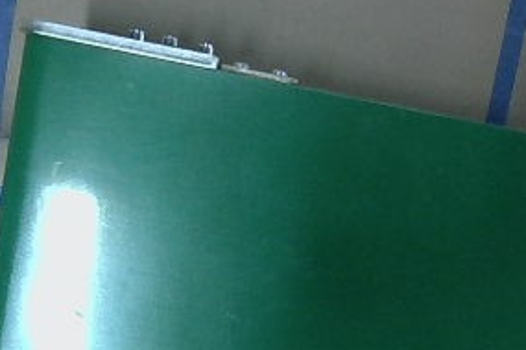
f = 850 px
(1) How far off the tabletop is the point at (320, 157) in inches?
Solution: 2.6 inches
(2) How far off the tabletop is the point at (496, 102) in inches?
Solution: 0.0 inches
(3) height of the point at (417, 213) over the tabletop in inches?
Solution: 2.6 inches
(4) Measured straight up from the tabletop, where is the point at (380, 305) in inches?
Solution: 2.7 inches
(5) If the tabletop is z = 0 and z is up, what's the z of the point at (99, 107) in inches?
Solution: 2.7 inches
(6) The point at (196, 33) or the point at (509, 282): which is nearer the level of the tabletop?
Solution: the point at (196, 33)
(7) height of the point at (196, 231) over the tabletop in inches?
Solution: 2.7 inches
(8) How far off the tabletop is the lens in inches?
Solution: 16.6 inches
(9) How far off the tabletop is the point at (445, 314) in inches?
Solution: 2.7 inches
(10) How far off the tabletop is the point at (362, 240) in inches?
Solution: 2.6 inches
